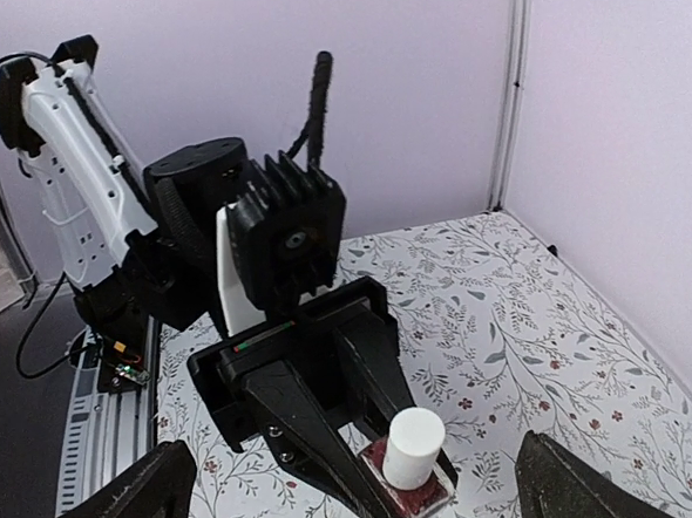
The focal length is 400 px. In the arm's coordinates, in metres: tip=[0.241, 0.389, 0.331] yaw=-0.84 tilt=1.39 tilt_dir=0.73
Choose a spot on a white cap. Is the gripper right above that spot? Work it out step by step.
White cap: at (418, 428)
Where the gripper would land: (355, 516)
Gap right in the image ≈ 0.018 m
Gap up in the image ≈ 0.011 m
Image right, in the arm's axes = (cos(yaw), sin(yaw)) = (cos(-0.84), sin(-0.84)) = (0.667, -0.745)
Image up, in the arm's axes = (-sin(yaw), cos(yaw)) = (0.745, 0.667)
Move = gap right * image right + gap up * image up = 0.018 * (0.667, -0.745) + 0.011 * (0.745, 0.667) = (0.020, -0.006) m
Target = tip + move = (0.241, 0.389) + (0.020, -0.006) = (0.261, 0.383) m
Length of the move = sqrt(0.020^2 + (-0.006)^2) = 0.021 m
Lined up (within 0.02 m)? 0.021 >= 0.02, so no
